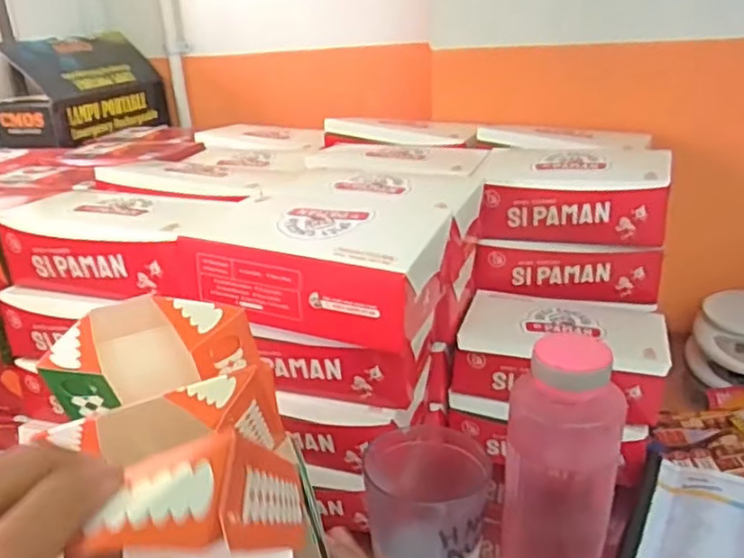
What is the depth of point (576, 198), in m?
0.628
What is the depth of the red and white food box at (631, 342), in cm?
62.1
